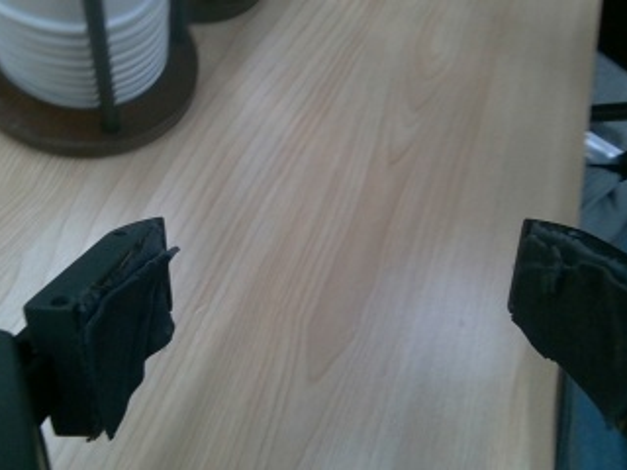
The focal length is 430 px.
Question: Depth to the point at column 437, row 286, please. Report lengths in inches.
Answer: 9 inches

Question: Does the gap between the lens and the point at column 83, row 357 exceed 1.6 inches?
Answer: yep

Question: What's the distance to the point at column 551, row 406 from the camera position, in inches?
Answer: 9 inches

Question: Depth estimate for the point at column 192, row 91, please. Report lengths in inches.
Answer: 8 inches

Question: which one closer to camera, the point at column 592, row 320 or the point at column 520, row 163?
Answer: the point at column 592, row 320

